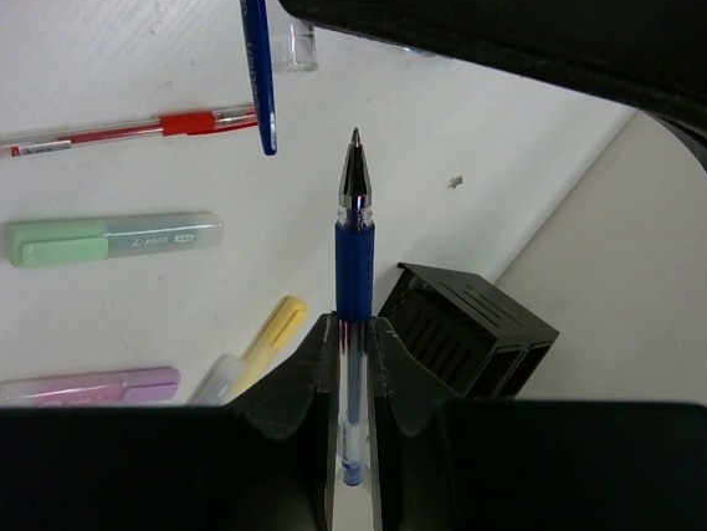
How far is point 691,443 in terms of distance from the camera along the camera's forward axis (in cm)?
3.2

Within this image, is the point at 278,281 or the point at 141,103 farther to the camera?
the point at 278,281

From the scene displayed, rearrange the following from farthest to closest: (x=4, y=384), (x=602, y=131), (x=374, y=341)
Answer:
(x=602, y=131) > (x=4, y=384) > (x=374, y=341)

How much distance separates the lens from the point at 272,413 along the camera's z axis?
0.249ft

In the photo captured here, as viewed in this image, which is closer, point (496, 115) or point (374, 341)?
point (374, 341)

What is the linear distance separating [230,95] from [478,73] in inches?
9.34

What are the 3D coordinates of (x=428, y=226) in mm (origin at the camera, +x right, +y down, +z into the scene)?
(77, -40, 506)

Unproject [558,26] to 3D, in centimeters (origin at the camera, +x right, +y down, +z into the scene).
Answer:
(3.1, -3.7, 7.4)

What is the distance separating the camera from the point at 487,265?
66.1 centimetres

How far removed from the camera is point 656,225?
2.095 ft

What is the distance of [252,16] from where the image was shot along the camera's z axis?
0.086 m

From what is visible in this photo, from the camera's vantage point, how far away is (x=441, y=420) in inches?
1.59

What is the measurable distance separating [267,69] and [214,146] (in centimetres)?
21.7

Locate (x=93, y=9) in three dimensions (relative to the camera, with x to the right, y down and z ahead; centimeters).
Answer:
(-11.7, -11.5, 21.5)

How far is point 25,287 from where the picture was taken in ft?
0.870

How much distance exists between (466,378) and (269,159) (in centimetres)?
27.1

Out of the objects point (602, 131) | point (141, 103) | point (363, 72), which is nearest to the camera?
point (141, 103)

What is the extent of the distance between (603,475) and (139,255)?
0.310m

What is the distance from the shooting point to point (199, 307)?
1.177 ft

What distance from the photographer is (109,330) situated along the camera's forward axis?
318 millimetres

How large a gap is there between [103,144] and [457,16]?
229 mm

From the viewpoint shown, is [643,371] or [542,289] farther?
[542,289]
